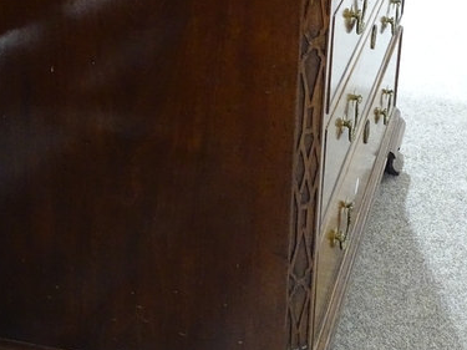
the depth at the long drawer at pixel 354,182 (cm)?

234.3 centimeters

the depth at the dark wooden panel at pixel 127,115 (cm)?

192.9 centimeters

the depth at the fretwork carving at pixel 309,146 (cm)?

188.8 centimeters

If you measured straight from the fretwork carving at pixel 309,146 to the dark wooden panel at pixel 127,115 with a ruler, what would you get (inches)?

9.9 inches

